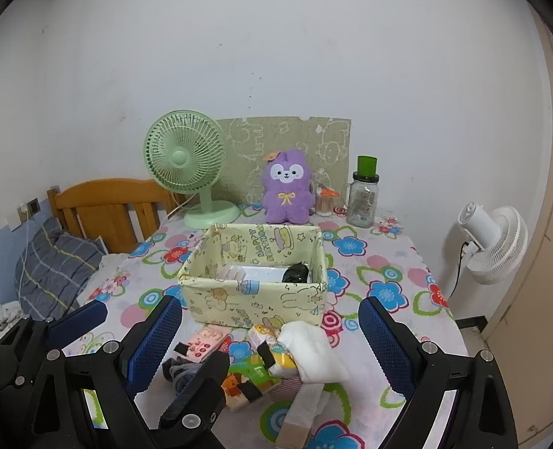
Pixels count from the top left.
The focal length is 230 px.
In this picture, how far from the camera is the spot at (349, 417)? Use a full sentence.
Looking through the camera, the spot at (349, 417) is about 0.188 m away.
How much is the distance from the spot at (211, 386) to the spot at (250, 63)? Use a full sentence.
The straight-line distance between the spot at (211, 386) and the spot at (250, 63) is 0.751 m.
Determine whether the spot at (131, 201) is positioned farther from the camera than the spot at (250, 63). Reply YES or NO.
YES
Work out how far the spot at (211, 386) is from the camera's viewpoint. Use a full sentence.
The spot at (211, 386) lies at roughly 0.079 m from the camera.
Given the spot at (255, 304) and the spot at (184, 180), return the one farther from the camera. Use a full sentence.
Of the spot at (255, 304) and the spot at (184, 180), the one sitting further away is the spot at (184, 180).
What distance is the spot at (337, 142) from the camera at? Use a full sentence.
Looking through the camera, the spot at (337, 142) is about 0.662 m away.
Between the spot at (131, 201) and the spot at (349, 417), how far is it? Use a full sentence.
The distance of the spot at (349, 417) from the spot at (131, 201) is about 0.959 m.
